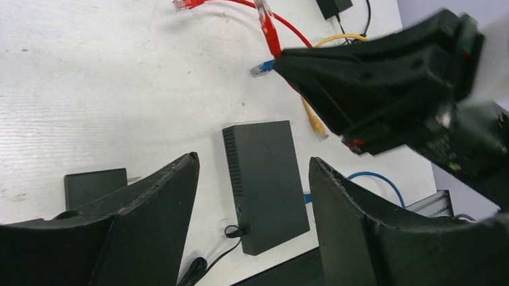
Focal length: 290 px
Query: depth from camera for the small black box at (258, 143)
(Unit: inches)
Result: Around 14.9 in
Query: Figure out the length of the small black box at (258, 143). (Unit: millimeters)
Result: Around 157 mm
